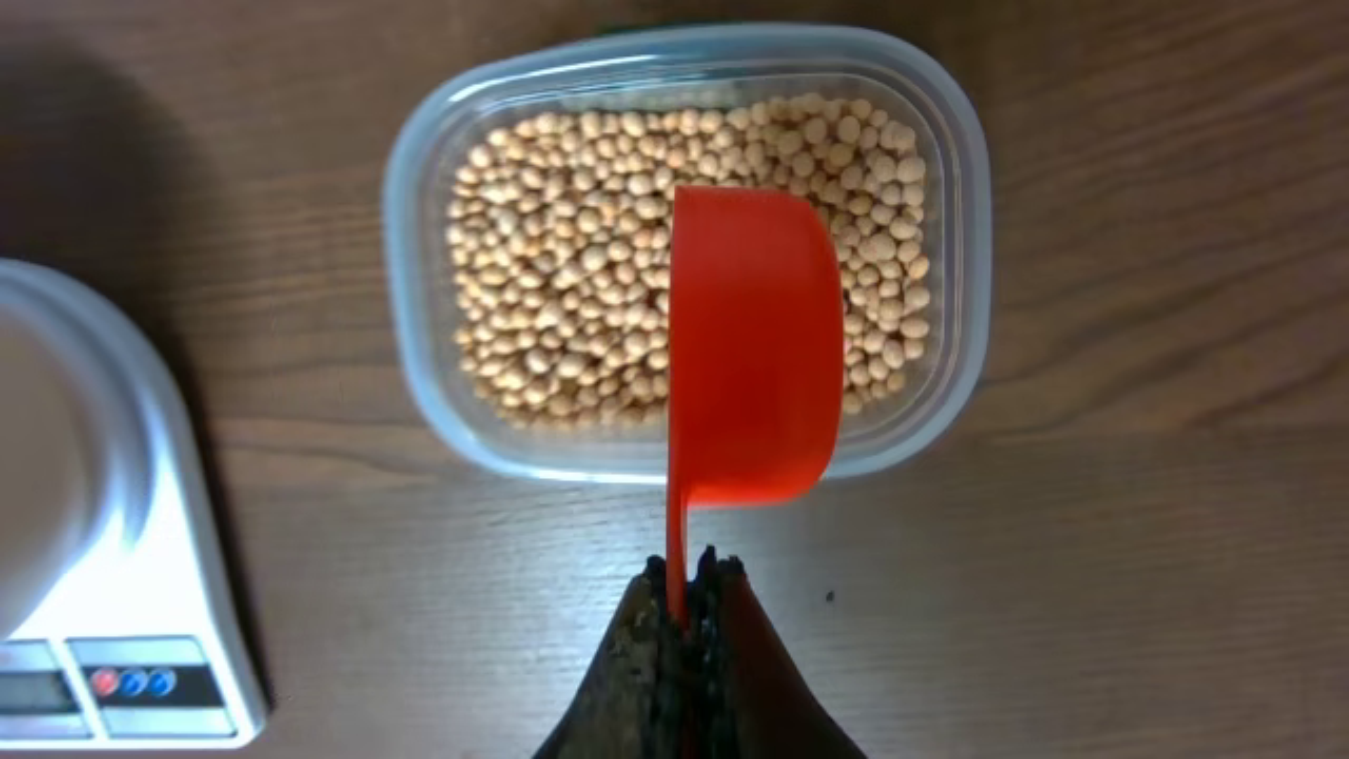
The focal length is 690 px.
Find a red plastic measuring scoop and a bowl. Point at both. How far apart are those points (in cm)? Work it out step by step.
Red plastic measuring scoop: at (755, 308), depth ~ 9.7 cm
Bowl: at (700, 66), depth ~ 17.4 cm
Difference across the image ~ 7.0 cm
Depth difference = 17.4 - 9.7 = 7.7 cm
Total distance = sqrt(difference across the image**2 + depth difference**2) = sqrt(7.0**2 + 7.7**2) = 10.4 cm
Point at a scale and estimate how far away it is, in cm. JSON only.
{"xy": [129, 675], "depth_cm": 29.6}
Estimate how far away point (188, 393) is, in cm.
28.7
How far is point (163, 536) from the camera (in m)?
0.276
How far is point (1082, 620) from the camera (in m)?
0.258
